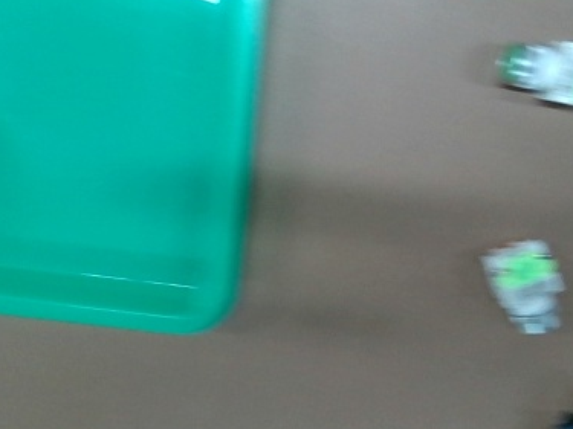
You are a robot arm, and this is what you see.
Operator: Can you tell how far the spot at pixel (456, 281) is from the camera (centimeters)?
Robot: 43.4
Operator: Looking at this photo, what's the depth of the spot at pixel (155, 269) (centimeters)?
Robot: 43.8
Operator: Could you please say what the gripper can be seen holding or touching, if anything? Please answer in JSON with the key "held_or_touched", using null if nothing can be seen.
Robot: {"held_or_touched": null}
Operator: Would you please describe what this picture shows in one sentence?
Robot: This blurry picture shows part of a shallow, round-cornered tray on a brownish surface, with two small whitish items to its right and a bit of something dark at the bottom-right corner.
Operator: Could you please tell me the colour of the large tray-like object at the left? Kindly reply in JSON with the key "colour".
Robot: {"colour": "green"}
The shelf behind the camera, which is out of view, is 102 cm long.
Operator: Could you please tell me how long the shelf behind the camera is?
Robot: The shelf is 102 cm long.
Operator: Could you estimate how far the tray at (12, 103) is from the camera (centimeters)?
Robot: 40.8
